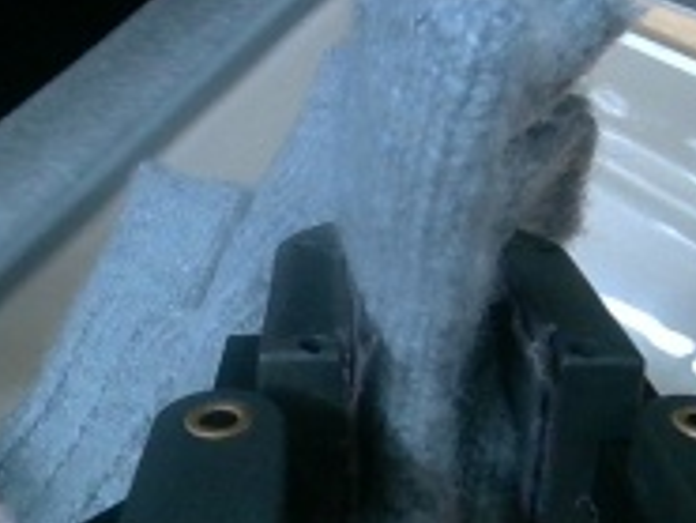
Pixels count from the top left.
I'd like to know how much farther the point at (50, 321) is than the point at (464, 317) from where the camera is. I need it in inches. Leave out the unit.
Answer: 7.6
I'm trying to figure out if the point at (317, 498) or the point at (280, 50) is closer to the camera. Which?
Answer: point at (317, 498)
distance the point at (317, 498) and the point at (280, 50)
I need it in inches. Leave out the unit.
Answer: 9.1
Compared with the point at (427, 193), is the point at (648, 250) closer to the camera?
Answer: no
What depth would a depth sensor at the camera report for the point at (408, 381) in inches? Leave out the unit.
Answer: 3.4
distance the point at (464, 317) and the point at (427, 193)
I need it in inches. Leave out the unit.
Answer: 0.6
